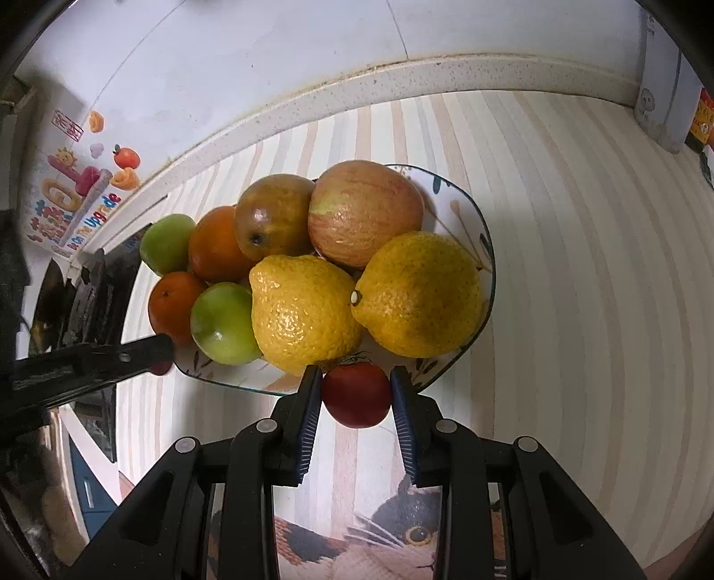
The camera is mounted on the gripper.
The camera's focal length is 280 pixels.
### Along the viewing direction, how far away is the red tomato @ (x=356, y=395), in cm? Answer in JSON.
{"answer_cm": 11.2}

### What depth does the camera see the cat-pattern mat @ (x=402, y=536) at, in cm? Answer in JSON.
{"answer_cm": 12.5}

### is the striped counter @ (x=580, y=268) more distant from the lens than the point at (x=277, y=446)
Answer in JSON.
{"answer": true}

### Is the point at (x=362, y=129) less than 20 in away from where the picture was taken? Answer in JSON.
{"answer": true}

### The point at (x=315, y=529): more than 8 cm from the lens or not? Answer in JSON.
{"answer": true}

